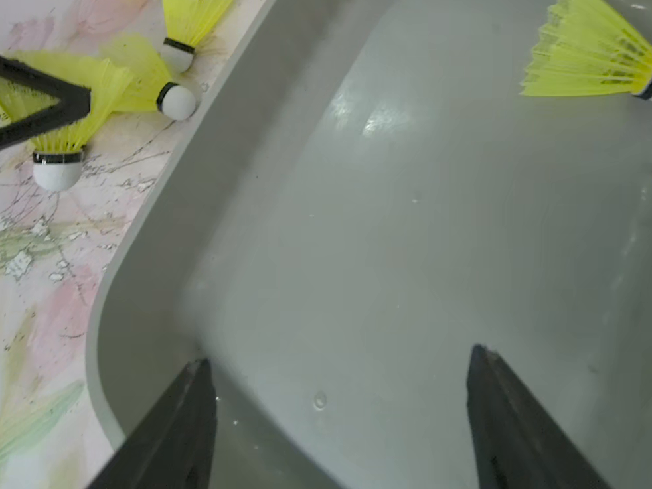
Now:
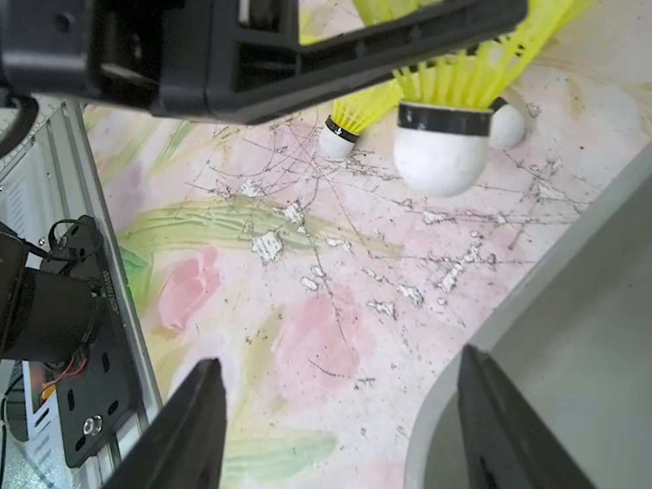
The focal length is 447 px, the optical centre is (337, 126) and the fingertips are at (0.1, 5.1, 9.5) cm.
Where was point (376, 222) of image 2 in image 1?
[105, 206]
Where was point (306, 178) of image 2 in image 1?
[48, 196]
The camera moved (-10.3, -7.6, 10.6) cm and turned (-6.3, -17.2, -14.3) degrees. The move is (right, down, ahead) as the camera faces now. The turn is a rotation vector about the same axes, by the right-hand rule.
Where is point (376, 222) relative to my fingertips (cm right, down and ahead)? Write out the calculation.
In image 1: (105, 206)
Lens distortion: small
With the camera's turn undone = (105, 206) rotated by (6.3, 17.2, 14.3) degrees = (251, 113)
Shift in x = 251 − 376 = -125 px
Pixels from centre = 251 − 337 = -86 px
Depth = (focal length × move right − pixels from centre × move ahead) / shift = (447 × (-10.3) − (-86) × 10.6) / (-125) = (-4604.1 − (-911.6)) / (-125) = -3692.5 / (-125) = 29.5 cm
Right of the camera ≈ 2.6 cm
Down from the camera ≈ 5.9 cm
Offset = (right, down, depth) − fingertips = (2.6, 5.9, 29.5) − (0.1, 5.1, 9.5) = (2.5, 0.8, 20.0) cm
Is that point where the fingertips would close? no
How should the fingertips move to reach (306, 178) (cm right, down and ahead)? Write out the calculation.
In image 1: (48, 196)
Lens distortion: small
With the camera's turn undone = (48, 196) rotated by (6.3, 17.2, 14.3) degrees = (210, 92)
Shift in x = 210 − 306 = -96 px
Pixels from centre = 210 − 337 = -127 px
Depth = (focal length × move right − pixels from centre × move ahead) / shift = (447 × (-10.3) − (-127) × 10.6) / (-96) = (-4604.1 − (-1346.2)) / (-96) = -3257.9 / (-96) = 33.9 cm
Right of the camera ≈ -2.3 cm
Down from the camera ≈ 3.7 cm
Offset = (right, down, depth) − fingertips = (-2.3, 3.7, 33.9) − (0.1, 5.1, 9.5) = (-2.4, -1.4, 24.4) cm
Is that point where the fingertips would close? no
